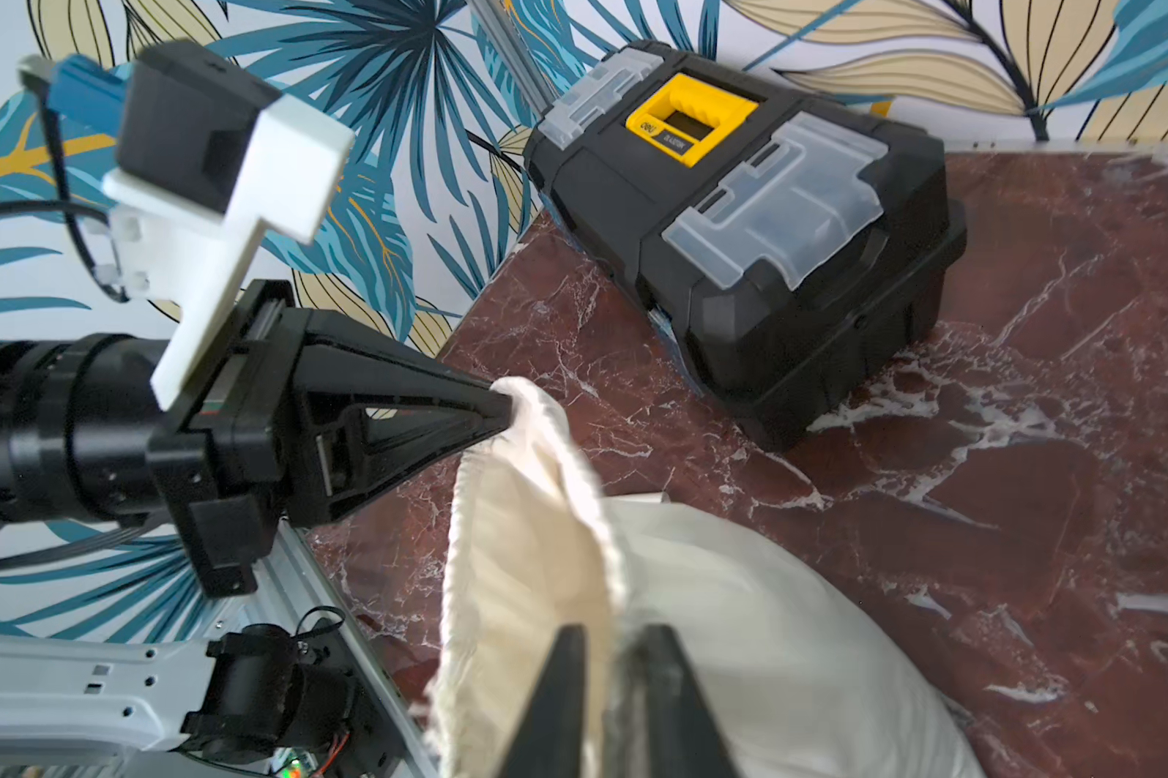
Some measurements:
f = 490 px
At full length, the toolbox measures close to 0.389 metres.
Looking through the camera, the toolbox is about 0.322 metres away.
